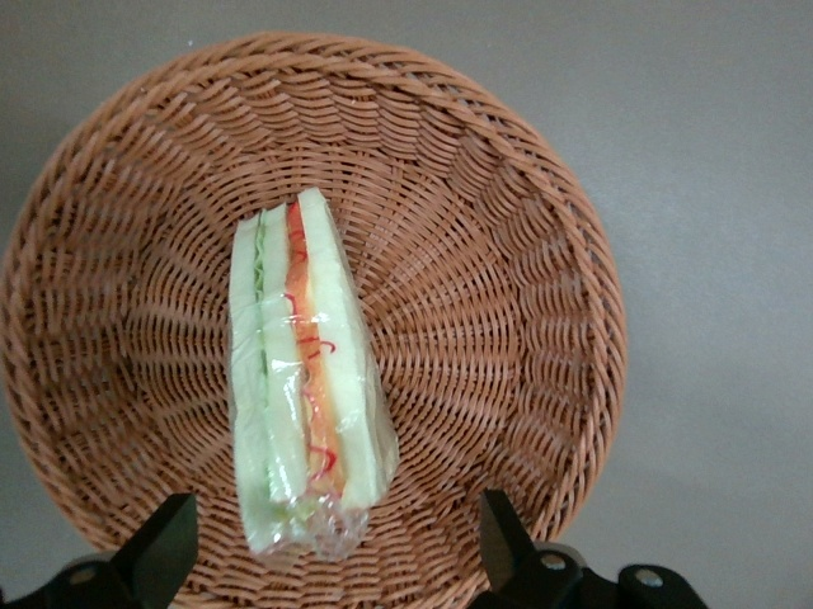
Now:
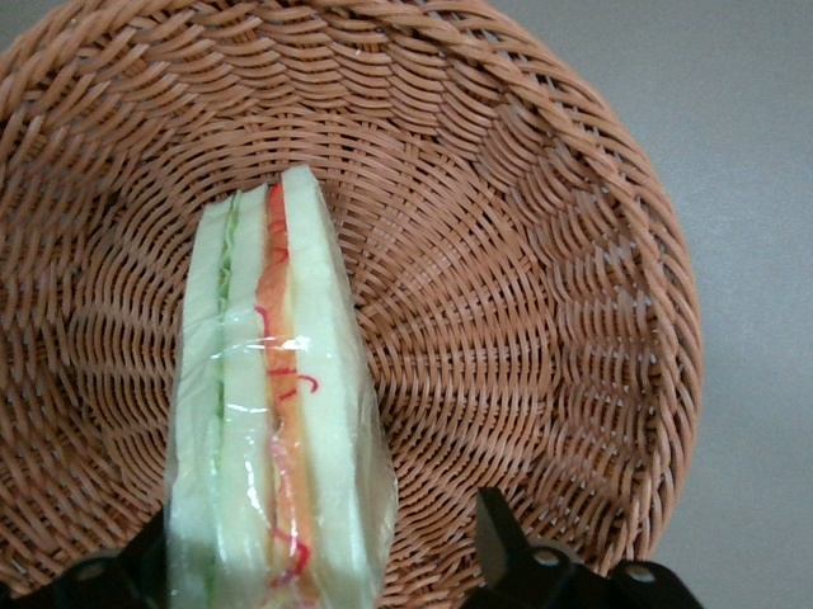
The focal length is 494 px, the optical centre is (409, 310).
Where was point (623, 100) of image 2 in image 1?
[562, 126]
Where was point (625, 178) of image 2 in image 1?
[557, 188]
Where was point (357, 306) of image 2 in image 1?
[360, 296]
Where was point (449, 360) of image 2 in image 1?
[434, 337]
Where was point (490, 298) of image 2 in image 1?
[465, 286]
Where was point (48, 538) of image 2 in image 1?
[118, 495]
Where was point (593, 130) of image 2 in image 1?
[532, 153]
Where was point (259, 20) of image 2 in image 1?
[279, 82]
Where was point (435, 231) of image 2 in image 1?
[418, 234]
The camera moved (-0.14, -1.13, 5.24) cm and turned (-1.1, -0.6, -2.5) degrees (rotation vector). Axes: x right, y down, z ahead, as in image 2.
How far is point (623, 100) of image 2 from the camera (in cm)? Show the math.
Match in image 1: (562, 126)
Lens distortion: small
With the camera's turn undone = (562, 126) rotated by (1.1, 0.6, 2.5) degrees = (577, 122)
Parallax in x = 577 - 623 = -46 px
Pixels from centre = 577 - 409 = 168 px
Depth = (focal length * move right - pixels from centre * move ahead) / parallax = (494 * (-0.14) - 168 * 5.24) / (-46) = (-69.16 - 880.32) / (-46) = -949.48 / (-46) = 20.6 cm
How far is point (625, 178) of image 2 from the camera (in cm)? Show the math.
Match in image 1: (557, 188)
Lens distortion: small
With the camera's turn undone = (557, 188) rotated by (1.1, 0.6, 2.5) degrees = (569, 184)
Parallax in x = 569 - 625 = -56 px
Pixels from centre = 569 - 409 = 160 px
Depth = (focal length * move right - pixels from centre * move ahead) / parallax = (494 * (-0.14) - 160 * 5.24) / (-56) = (-69.16 - 838.4) / (-56) = -907.56 / (-56) = 16.2 cm
